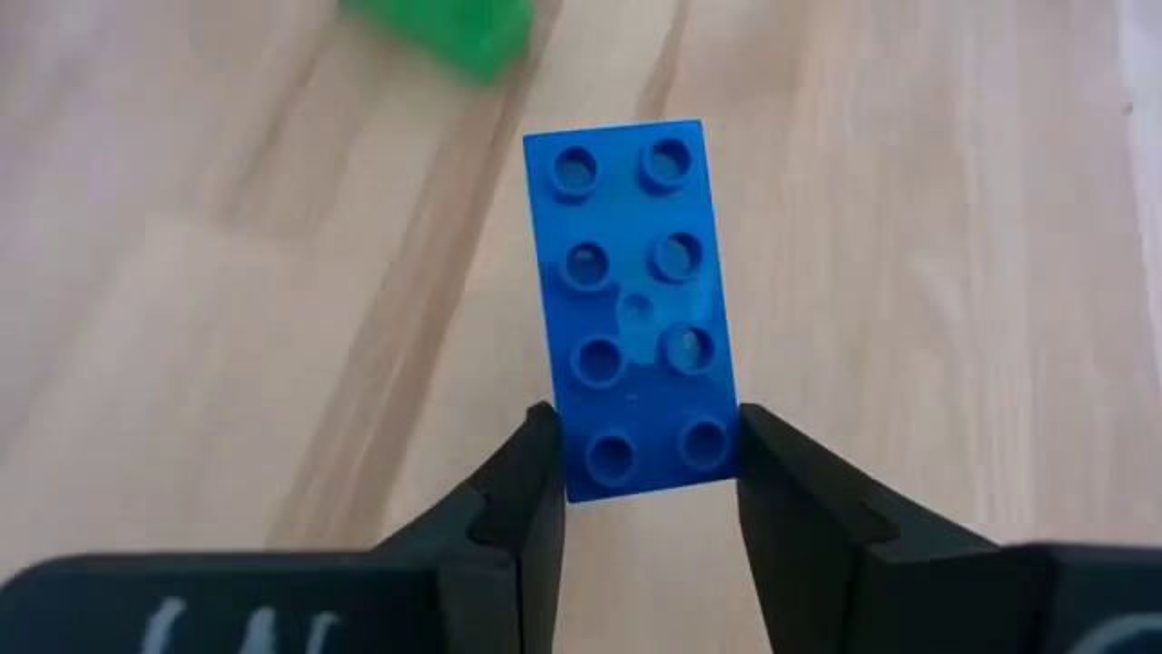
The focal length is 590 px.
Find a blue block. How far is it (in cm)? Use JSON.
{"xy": [620, 178], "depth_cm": 9.8}
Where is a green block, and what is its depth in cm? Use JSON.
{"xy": [474, 29], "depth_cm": 18.3}
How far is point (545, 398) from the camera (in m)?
0.166
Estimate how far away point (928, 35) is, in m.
0.240
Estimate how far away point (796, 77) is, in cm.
22.1
